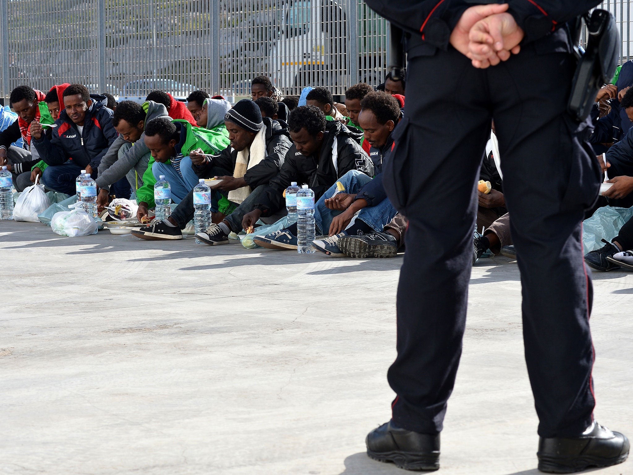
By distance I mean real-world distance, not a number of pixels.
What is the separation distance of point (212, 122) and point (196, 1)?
4.79m

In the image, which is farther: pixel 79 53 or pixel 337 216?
pixel 79 53

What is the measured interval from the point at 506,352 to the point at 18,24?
13799 millimetres

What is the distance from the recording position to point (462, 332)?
208 centimetres

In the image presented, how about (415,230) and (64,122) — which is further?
(64,122)

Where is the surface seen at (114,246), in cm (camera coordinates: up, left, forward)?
(-7, 168, 701)

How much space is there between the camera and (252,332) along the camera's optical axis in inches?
141

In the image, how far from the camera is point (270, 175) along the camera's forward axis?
721cm

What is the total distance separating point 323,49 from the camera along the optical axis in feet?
37.4

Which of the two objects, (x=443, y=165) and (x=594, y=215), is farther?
(x=594, y=215)

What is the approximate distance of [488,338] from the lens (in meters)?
3.40

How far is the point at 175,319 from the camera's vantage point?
3.92m

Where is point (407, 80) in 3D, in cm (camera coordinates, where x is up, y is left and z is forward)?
(39, -22, 208)

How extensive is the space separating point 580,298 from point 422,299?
37 cm

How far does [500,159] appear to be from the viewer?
2074 mm

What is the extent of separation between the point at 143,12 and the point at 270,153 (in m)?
7.21

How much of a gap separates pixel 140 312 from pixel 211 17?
30.7ft

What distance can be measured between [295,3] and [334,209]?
605cm

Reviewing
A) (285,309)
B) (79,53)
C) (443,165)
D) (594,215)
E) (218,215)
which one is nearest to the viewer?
(443,165)

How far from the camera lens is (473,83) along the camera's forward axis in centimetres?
197

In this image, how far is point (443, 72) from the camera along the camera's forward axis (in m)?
1.98

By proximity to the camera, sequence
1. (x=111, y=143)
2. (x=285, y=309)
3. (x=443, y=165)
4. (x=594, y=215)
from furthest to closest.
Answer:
1. (x=111, y=143)
2. (x=594, y=215)
3. (x=285, y=309)
4. (x=443, y=165)

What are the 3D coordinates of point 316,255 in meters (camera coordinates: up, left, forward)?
(-0.13, 0.00, 6.28)
